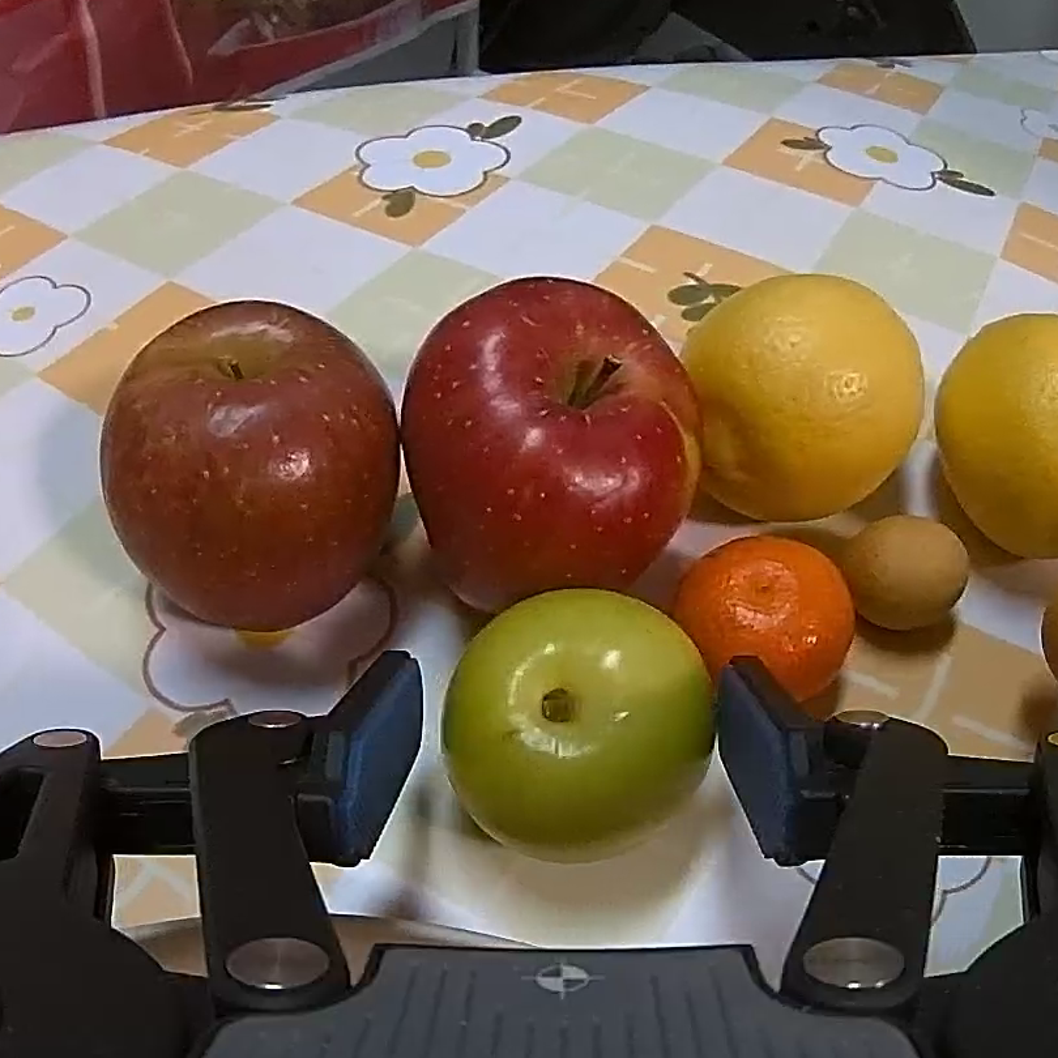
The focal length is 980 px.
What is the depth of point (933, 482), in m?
0.238
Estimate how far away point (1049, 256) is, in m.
0.323
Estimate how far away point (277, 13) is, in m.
0.939
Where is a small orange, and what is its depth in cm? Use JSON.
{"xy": [768, 597], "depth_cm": 17.8}
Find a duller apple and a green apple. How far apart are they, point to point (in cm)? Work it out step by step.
Duller apple: pixel (246, 455), depth ≈ 16.7 cm
Green apple: pixel (580, 703), depth ≈ 14.5 cm
Difference in the image plane ≈ 7.0 cm
Depth difference = 16.7 − 14.5 = 2.2 cm
Straight-line distance = √(difference in the image plane² + depth difference²) = √(7.0² + 2.2²) = 7.3 cm
